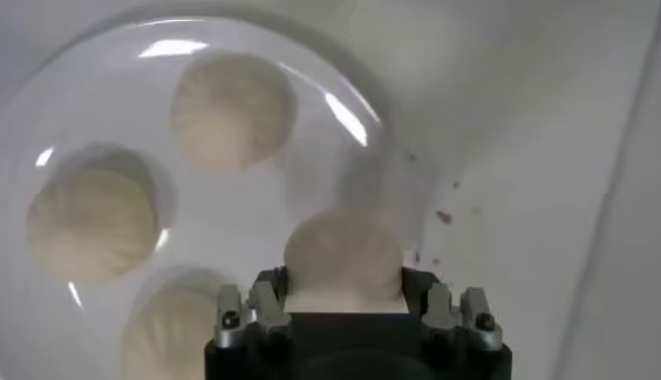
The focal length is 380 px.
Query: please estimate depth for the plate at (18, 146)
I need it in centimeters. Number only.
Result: 28.1
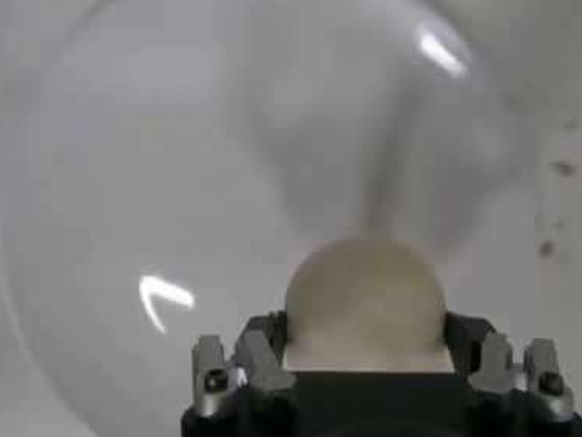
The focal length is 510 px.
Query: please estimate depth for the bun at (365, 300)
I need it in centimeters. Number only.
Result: 22.4
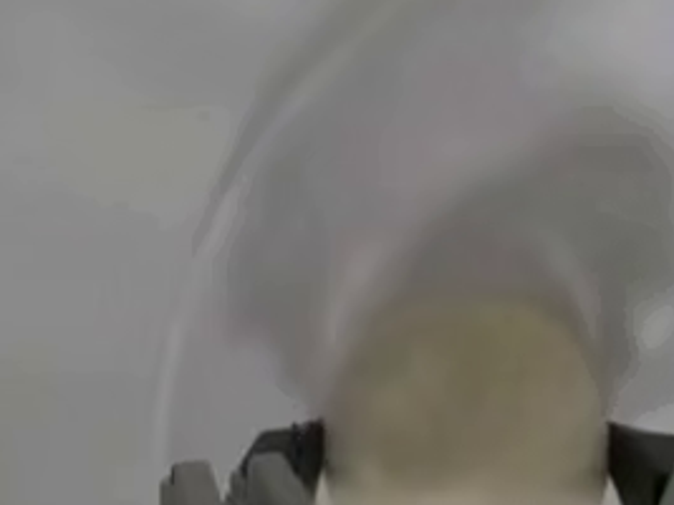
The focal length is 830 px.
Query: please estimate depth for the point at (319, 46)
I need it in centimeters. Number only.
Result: 24.8
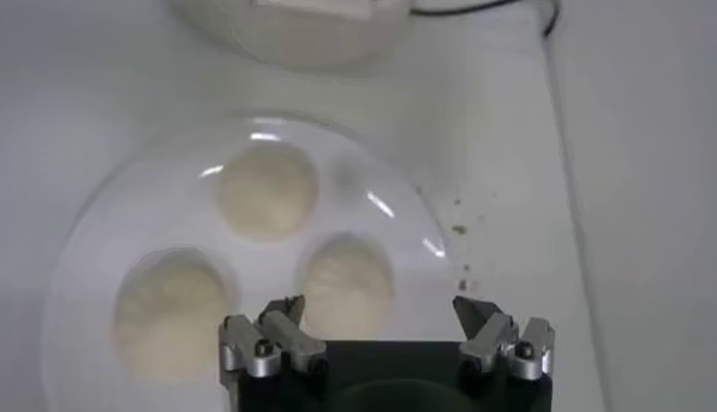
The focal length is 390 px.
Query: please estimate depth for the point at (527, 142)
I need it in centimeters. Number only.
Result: 43.2
